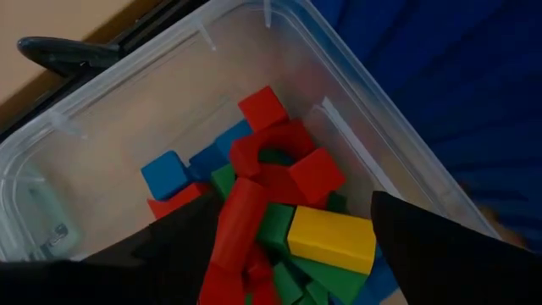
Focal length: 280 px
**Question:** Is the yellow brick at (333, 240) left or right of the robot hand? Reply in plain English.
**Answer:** The lateral correction needed for the yellow brick at (333, 240) is to the right.

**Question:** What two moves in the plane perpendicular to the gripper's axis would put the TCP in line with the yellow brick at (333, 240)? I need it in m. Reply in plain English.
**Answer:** To line the gripper up with the yellow brick at (333, 240) in its own frame, it should move 0.032 m right and 0.066 m down.

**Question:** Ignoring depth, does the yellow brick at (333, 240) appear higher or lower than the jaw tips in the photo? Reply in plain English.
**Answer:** In the photo, the yellow brick at (333, 240) appears lower than the jaw tips.

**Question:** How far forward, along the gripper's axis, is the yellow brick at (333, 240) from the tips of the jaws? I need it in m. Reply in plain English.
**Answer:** The forward distance from the fingertips along the approach axis to the yellow brick at (333, 240) is 0.063 m.

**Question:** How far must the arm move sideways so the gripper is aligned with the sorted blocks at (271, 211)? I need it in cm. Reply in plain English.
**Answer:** The lateral offset of the sorted blocks at (271, 211) from the gripper fingertips is 1.2 cm left.

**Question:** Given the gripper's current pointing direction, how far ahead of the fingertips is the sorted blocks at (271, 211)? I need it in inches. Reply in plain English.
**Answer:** The approach-axis offset between the TCP and the sorted blocks at (271, 211) is 3.4 in.

